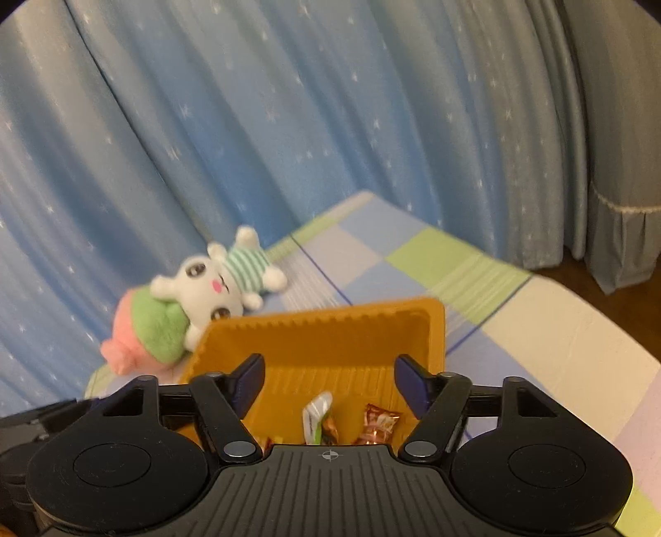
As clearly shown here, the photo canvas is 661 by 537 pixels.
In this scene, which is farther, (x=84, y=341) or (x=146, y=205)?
(x=84, y=341)

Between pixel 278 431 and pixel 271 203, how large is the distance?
0.50 metres

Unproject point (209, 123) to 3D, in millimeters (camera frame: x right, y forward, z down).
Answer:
(-246, 536, -331)

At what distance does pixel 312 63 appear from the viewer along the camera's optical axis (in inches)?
21.37

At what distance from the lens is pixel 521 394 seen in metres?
0.07

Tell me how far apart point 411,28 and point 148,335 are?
776 mm

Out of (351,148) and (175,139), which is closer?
(175,139)

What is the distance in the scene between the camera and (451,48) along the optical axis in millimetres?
568

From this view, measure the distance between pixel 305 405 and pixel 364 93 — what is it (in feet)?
2.16

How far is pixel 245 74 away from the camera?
47.2 cm

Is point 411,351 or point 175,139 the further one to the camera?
point 175,139

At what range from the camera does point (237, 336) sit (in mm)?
346

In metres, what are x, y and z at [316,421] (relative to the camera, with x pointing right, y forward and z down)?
(-0.011, 0.249, 0.117)

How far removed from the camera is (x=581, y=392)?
0.18 m

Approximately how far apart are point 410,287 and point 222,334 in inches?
9.06

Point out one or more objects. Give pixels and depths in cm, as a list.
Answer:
- white-green packet (315, 417): 25.1 cm
- white plush bunny (210, 286): 41.9 cm
- brown-red candy (378, 423): 23.7 cm
- orange plastic tray (434, 326): 22.5 cm

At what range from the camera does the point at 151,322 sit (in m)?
0.40

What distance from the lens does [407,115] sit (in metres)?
0.67
